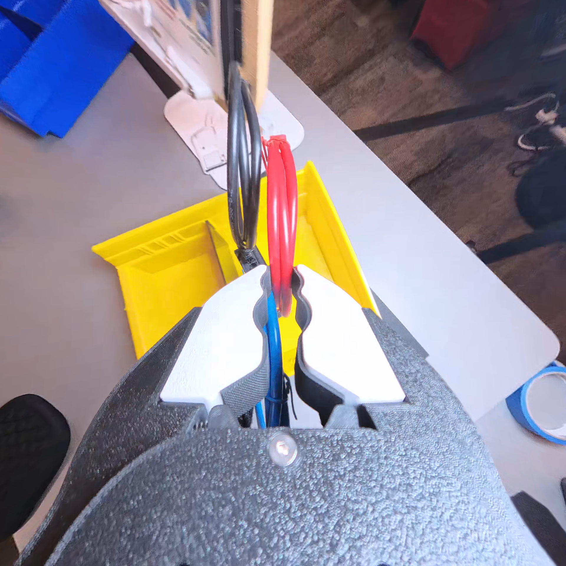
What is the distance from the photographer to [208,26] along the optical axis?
185 mm

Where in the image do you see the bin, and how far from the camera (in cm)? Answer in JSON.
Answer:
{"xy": [171, 276], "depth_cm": 37.3}

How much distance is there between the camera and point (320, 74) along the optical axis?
1.257 m

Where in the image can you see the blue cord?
(274, 337)

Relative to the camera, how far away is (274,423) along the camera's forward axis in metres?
0.123

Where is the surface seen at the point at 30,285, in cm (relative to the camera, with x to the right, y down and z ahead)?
(-42.4, 0.4, 39.9)

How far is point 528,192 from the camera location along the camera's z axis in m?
0.992

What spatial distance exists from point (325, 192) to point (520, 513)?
0.475 metres

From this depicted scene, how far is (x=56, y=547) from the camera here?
0.040 m

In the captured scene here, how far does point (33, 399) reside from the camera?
0.357m

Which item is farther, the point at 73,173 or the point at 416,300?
the point at 73,173

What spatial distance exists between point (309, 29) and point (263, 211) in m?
1.653

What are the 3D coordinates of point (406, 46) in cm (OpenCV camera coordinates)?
(64.4, -122.7, 123.3)

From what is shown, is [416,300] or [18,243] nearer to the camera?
[416,300]

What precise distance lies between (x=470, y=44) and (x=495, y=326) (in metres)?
1.471

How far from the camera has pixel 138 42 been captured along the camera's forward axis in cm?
25.4

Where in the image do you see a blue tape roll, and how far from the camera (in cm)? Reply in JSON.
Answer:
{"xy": [539, 407], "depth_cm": 31.9}

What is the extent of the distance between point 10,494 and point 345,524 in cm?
54.2

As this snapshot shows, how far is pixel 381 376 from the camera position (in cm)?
6.9

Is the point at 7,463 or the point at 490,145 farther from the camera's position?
the point at 490,145
